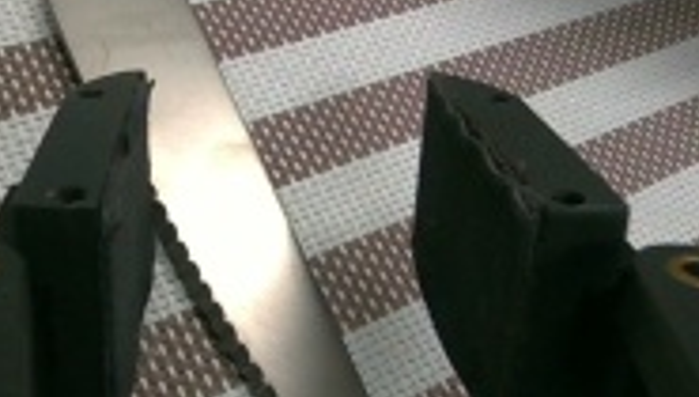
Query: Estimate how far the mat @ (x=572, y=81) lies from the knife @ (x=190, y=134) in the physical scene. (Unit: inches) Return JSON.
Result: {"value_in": 3}
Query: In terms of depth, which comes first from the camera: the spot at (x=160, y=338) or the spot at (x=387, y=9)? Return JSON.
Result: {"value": "spot at (x=160, y=338)"}
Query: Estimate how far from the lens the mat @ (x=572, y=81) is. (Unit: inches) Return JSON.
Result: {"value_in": 6}
